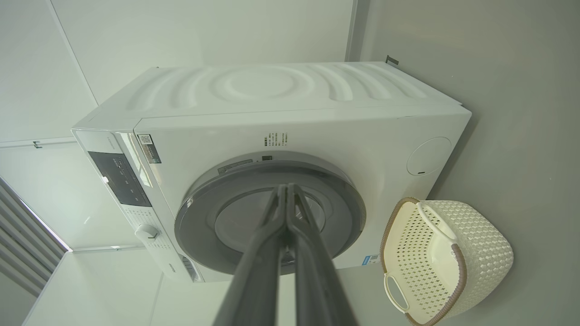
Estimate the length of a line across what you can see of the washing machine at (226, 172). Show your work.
True size ≈ 75.0 cm
Endpoints: (99, 177), (442, 166)
Size in pixels = √((442 - 99)² + (177 - 166)²) = 343 px
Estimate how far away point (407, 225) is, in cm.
58.8
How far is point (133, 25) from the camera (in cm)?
78.8
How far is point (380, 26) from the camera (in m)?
0.809
